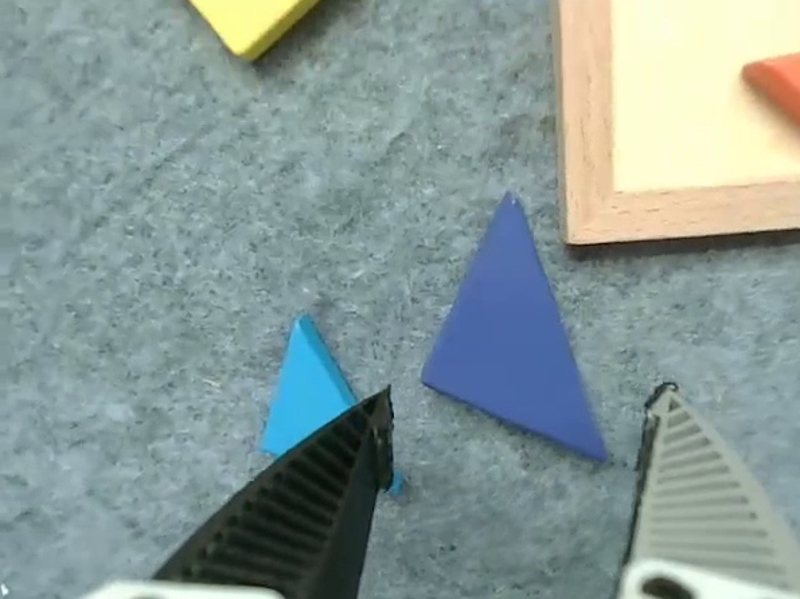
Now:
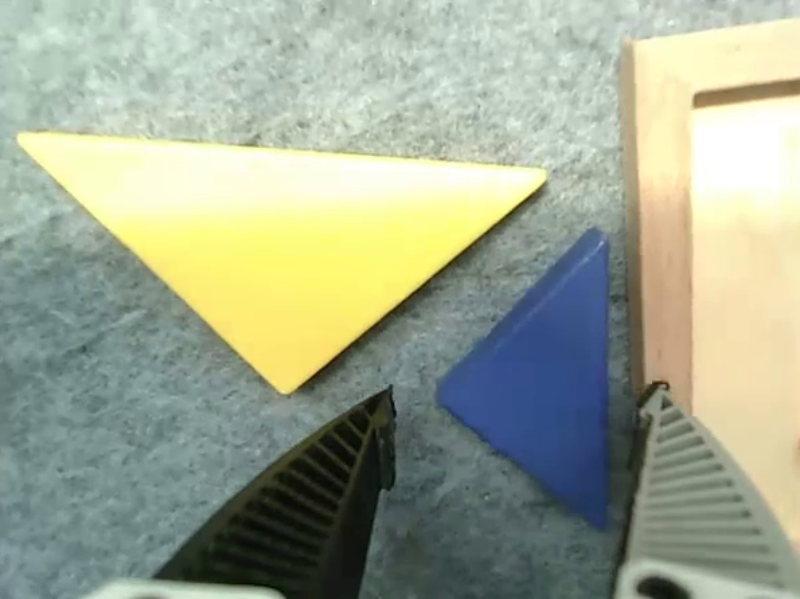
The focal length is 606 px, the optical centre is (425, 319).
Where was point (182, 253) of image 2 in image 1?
out of view
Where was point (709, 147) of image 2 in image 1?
out of view
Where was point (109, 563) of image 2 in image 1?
[42, 253]
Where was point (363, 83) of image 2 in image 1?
out of view
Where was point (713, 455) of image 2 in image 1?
on the gripper
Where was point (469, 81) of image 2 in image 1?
out of view
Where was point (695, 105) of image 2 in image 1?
out of view
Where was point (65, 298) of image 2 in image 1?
out of view
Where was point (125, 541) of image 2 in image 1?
[58, 223]
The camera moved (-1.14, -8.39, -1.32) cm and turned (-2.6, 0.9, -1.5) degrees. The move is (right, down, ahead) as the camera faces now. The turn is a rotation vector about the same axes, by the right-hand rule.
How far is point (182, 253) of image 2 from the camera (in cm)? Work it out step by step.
Match in image 1: out of view, so can't triangulate
Depth by eye ≈ 11.3 cm
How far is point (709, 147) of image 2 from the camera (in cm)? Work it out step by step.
Match in image 1: out of view, so can't triangulate
Depth by eye ≈ 11.2 cm
